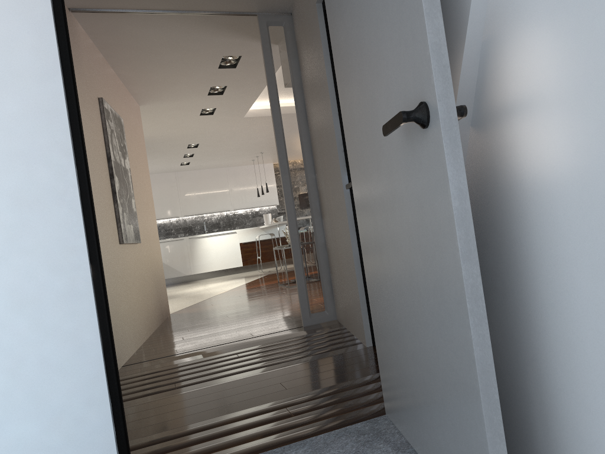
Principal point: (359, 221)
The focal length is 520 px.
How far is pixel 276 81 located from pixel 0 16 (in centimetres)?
268

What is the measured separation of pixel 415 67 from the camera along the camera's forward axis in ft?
3.87

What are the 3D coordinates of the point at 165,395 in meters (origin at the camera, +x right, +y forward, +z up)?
(-1.02, 2.72, -0.91)

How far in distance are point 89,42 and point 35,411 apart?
3.41m

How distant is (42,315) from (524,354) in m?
1.37

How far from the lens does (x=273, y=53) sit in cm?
415

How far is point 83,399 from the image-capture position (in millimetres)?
1571

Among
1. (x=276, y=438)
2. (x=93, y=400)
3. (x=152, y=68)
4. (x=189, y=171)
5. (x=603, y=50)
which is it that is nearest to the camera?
(x=603, y=50)

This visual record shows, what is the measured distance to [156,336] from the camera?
4.71 metres

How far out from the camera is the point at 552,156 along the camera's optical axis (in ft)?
3.34

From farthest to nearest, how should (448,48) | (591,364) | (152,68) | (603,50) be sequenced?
(152,68), (448,48), (591,364), (603,50)

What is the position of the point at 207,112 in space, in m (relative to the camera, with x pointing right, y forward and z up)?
(-2.05, 6.98, 1.47)

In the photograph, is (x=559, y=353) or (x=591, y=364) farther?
(x=559, y=353)

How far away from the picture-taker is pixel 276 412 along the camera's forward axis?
221 centimetres

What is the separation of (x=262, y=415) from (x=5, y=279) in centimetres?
113

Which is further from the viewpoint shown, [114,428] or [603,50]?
[114,428]

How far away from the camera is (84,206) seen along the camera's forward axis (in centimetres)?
163

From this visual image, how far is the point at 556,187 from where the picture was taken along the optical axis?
1.02 metres

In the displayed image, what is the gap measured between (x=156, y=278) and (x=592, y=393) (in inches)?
207

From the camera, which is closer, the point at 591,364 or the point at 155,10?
the point at 591,364

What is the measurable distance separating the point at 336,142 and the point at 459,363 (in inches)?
84.6

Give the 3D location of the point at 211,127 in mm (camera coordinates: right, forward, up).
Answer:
(-2254, 7898, 1425)

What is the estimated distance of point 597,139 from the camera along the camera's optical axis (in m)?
0.89
